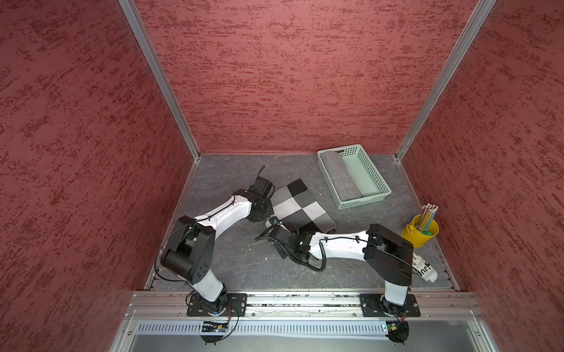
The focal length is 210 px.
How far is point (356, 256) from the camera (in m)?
0.513
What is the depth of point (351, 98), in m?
0.988
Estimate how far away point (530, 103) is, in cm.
59.4
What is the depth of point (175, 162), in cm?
105.0
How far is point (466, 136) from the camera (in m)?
0.814
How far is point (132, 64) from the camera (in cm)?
76.1
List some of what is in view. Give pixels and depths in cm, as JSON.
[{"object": "grey knitted scarf", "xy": [334, 162], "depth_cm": 108.8}, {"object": "aluminium front rail", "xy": [174, 305], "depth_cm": 76.9}]
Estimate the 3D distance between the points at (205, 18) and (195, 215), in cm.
78.9
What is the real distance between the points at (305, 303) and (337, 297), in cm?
12.2
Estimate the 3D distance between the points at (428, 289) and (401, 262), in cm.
49.5
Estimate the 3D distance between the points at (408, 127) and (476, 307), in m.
0.816
